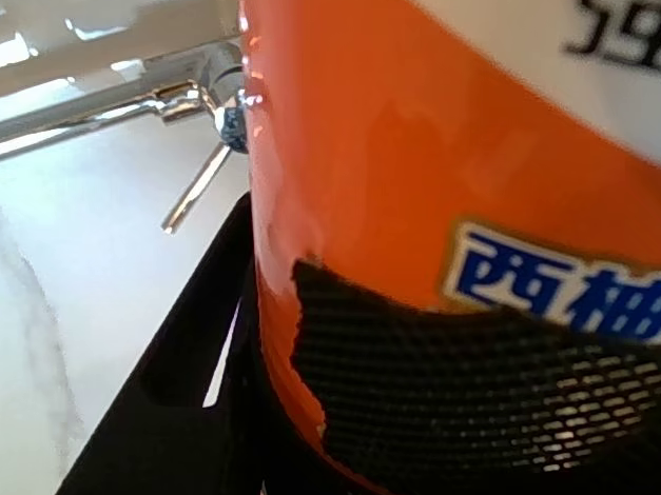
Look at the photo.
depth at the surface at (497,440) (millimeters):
70
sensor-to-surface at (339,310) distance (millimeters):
69
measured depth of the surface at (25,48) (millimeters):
458
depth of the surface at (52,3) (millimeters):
464
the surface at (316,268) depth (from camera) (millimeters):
68
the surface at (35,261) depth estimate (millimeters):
576
